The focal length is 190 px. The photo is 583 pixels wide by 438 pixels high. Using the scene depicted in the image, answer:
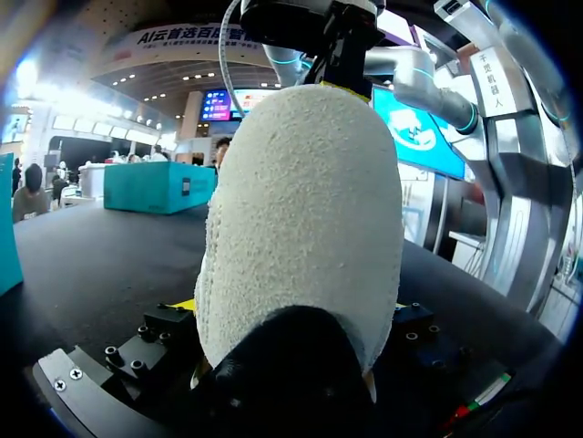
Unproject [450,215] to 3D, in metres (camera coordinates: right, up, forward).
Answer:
(1.709, 0.080, 1.532)

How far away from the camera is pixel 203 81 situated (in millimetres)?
5072

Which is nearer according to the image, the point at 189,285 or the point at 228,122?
the point at 189,285

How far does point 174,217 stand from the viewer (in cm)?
41.1

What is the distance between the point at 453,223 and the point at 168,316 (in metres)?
2.340

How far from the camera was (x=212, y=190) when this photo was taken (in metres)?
0.761

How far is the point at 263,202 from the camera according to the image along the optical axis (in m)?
0.048

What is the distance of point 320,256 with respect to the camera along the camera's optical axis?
46mm

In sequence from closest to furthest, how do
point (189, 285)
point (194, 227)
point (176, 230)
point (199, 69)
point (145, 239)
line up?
point (189, 285) → point (145, 239) → point (176, 230) → point (194, 227) → point (199, 69)

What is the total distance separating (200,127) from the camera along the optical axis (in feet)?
19.184

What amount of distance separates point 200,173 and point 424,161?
5.557 ft

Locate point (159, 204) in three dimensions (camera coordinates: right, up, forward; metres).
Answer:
(-0.341, 0.048, 0.420)

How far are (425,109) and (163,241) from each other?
2.183 feet

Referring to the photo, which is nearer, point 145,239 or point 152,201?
point 145,239

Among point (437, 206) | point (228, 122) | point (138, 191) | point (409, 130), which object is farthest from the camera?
point (228, 122)

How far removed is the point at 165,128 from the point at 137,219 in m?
7.220

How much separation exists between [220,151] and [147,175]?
4.392 ft

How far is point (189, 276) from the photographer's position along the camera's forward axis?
0.584ft

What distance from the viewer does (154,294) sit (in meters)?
0.133

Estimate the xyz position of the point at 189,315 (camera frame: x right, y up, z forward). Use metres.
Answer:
(-0.044, -0.040, 0.069)

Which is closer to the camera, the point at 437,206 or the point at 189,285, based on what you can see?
the point at 189,285

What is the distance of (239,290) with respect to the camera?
0.048 metres

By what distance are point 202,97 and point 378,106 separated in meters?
7.016
